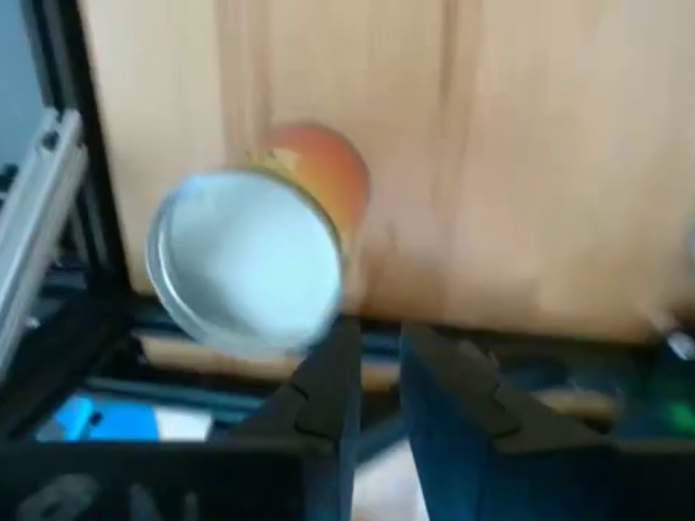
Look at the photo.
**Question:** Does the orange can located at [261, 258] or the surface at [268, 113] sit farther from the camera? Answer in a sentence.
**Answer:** I think the surface at [268, 113].

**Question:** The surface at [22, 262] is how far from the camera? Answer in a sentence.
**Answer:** Its depth is about 0.217 m.

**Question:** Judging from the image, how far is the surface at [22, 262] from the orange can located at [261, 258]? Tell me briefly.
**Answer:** Around 0.140 m.

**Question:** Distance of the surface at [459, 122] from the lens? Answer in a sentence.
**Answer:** Its depth is about 0.214 m.

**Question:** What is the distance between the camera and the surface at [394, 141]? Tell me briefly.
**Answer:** About 0.222 m.

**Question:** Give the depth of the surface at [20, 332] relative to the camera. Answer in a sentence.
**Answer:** The surface at [20, 332] sits about 0.218 m away.

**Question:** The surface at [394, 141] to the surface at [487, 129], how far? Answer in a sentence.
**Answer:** I'd say 0.042 m.

